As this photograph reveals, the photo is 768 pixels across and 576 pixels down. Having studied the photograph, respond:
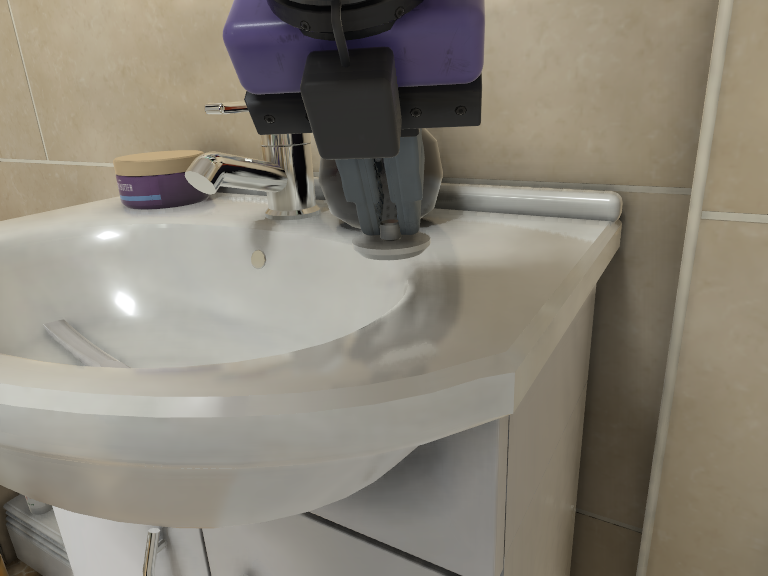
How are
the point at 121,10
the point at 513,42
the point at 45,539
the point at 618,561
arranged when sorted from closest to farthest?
the point at 513,42 < the point at 618,561 < the point at 121,10 < the point at 45,539

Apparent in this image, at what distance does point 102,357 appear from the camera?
50.0 cm

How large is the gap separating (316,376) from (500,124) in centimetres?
35.2

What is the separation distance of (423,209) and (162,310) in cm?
28.1

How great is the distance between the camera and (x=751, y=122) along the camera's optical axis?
34.1cm

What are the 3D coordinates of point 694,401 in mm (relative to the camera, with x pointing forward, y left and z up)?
(412, -230, -84)

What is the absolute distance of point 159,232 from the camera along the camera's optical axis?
1.808ft

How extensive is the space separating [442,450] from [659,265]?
0.911ft

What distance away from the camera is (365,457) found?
25.8 cm

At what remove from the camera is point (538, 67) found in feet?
1.55

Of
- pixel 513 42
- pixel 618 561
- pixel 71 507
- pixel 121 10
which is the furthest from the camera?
pixel 121 10

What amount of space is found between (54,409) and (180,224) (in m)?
0.34

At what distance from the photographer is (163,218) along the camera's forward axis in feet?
1.82

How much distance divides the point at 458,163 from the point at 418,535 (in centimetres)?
33.6

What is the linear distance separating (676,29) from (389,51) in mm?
327

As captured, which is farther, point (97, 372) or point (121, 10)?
point (121, 10)

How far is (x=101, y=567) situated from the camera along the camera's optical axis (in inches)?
24.68

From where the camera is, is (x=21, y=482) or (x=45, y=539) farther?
(x=45, y=539)

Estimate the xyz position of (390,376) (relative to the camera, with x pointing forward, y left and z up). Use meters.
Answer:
(0.232, -0.003, -0.037)

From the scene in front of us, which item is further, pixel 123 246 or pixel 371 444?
pixel 123 246

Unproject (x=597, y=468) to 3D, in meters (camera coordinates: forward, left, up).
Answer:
(0.564, -0.217, -0.183)

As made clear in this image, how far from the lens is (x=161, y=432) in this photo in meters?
0.22

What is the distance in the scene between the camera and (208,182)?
0.43 meters
